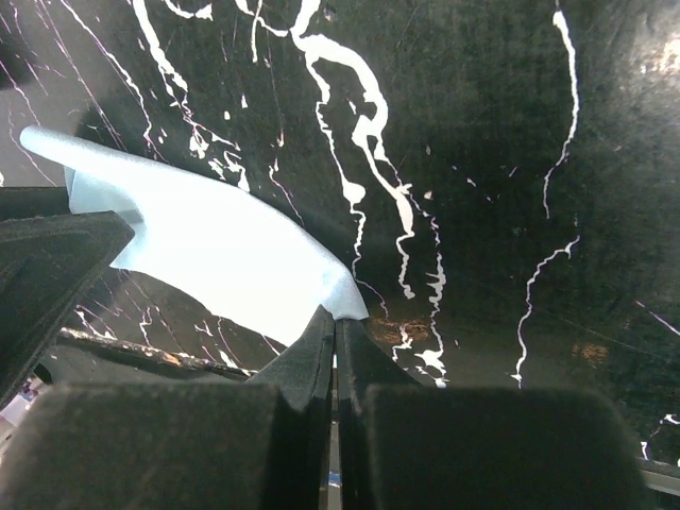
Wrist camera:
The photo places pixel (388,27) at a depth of 0.089 m.
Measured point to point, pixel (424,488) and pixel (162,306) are 0.205 m apart.
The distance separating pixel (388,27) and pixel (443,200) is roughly 0.043 m.
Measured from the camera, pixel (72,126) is 0.153 m away.
